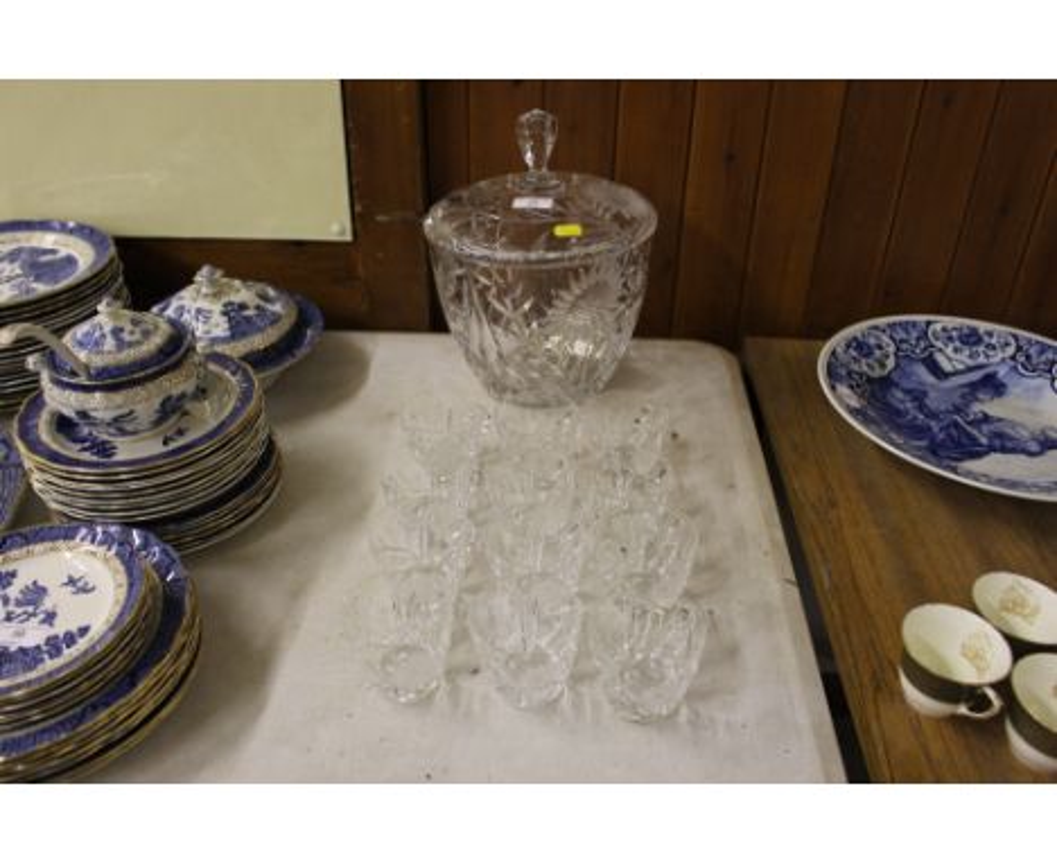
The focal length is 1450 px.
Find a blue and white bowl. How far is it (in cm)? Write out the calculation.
Pixel: (120, 373)
Opposite edges: (35, 369), (202, 371)
Span in pixels = sqrt((202 - 35)**2 + (371 - 369)**2) = 167 px
True span ~ 14.3 cm
Depth = focal length * true span / span in pixels = 1450 * 14.3 / 167 = 124.2 cm
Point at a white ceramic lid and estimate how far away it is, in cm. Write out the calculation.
Pixel: (231, 312)
Opposite edges: (159, 303), (294, 321)
Span in pixels = sqrt((294 - 159)**2 + (321 - 303)**2) = 136 px
True span ~ 13.7 cm
Depth = focal length * true span / span in pixels = 1450 * 13.7 / 136 = 146.1 cm
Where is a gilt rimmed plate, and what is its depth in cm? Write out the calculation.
Pixel: (152, 448)
Opposite edges: (23, 455), (258, 401)
Span in pixels = sqrt((258 - 23)**2 + (455 - 401)**2) = 241 px
True span ~ 21.1 cm
Depth = focal length * true span / span in pixels = 1450 * 21.1 / 241 = 127.0 cm
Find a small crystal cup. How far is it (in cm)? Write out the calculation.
Pixel: (527, 635)
Opposite edges: (522, 577), (531, 708)
Span in pixels = sqrt((531 - 522)**2 + (708 - 577)**2) = 131 px
True span ~ 10.7 cm
Depth = focal length * true span / span in pixels = 1450 * 10.7 / 131 = 118.4 cm
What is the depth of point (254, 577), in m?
1.253
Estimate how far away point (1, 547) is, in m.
1.209
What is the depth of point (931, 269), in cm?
155.4
